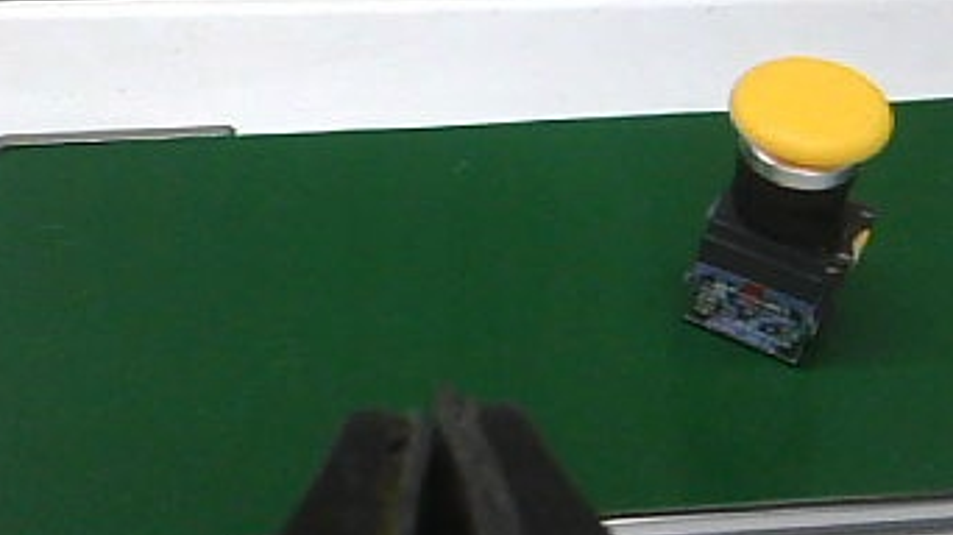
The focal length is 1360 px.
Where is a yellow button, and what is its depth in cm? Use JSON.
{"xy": [806, 112], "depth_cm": 32.7}
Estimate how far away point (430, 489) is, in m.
0.113
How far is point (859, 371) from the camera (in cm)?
36.3
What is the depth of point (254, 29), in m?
0.590
